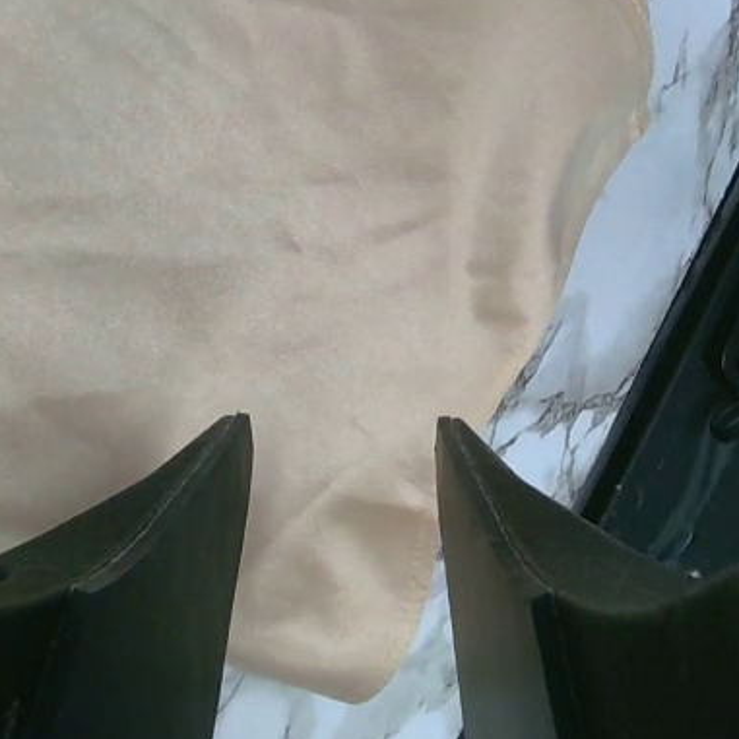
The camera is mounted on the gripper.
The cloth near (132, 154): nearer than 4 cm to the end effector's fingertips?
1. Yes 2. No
2

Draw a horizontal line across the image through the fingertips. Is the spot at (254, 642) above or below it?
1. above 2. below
2

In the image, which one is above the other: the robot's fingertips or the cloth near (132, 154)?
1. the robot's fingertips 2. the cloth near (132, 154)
2

